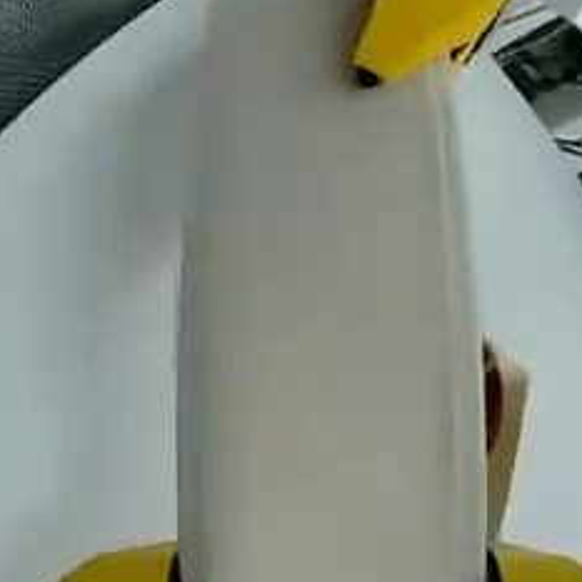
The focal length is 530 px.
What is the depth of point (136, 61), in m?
0.196
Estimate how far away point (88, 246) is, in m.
0.168
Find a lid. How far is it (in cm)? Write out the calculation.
Location: (323, 433)
Edges: (178, 429), (483, 429)
Apparent size = 483 - 178 = 305 px
Real size ≈ 5.8 cm
Depth = focal length × real size / apparent size = 530 × 5.8 / 305 = 10.1 cm
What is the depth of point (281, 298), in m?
0.101
